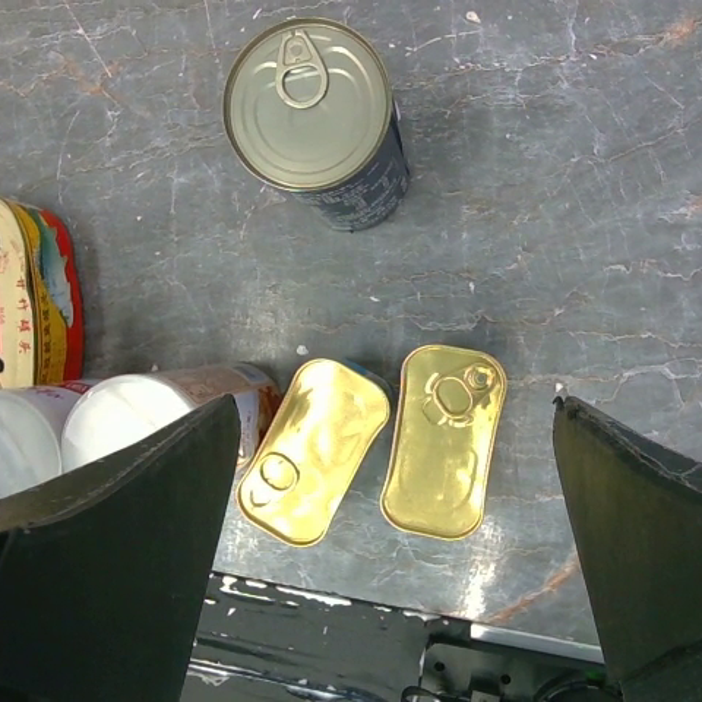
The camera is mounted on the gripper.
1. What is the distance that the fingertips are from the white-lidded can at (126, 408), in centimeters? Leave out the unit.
14.6
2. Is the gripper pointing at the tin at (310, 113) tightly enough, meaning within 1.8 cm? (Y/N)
N
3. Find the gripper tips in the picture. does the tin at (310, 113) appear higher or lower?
higher
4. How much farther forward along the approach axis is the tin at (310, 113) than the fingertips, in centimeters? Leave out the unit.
15.4
